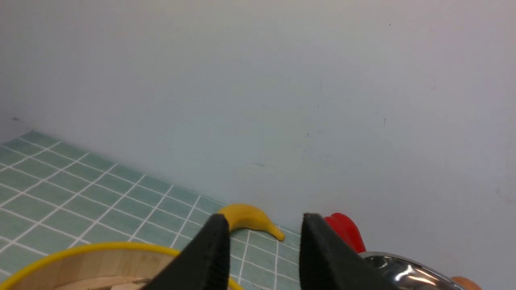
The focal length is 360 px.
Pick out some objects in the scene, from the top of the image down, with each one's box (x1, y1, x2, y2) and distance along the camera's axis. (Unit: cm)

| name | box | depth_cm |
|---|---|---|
| yellow banana | [218, 204, 285, 241] | 51.3 |
| yellow rimmed wooden bowl | [0, 242, 179, 290] | 33.3 |
| shiny metal bowl | [359, 252, 465, 290] | 47.6 |

